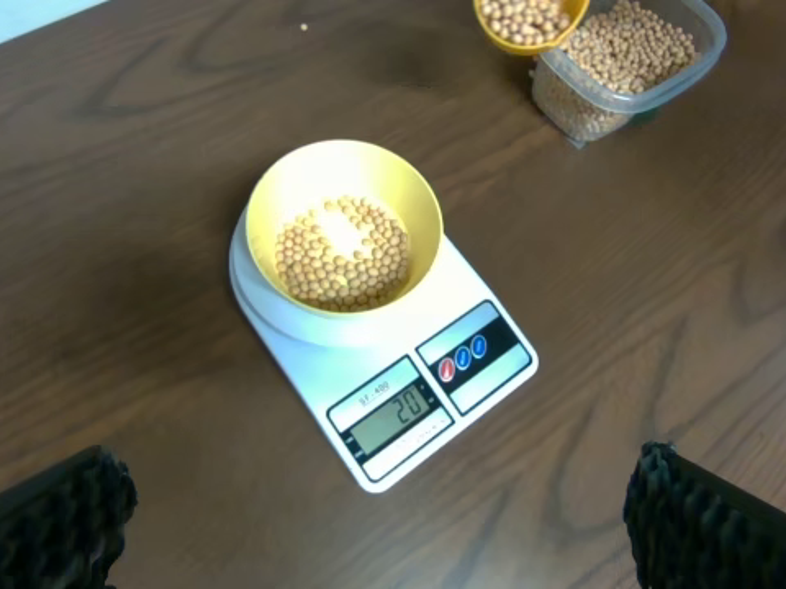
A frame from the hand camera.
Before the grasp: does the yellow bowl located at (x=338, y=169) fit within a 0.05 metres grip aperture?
no

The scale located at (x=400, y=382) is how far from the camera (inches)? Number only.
13.9

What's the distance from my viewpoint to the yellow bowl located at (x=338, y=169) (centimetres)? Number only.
35.8

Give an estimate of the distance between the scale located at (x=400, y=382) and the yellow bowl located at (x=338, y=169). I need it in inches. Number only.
5.8

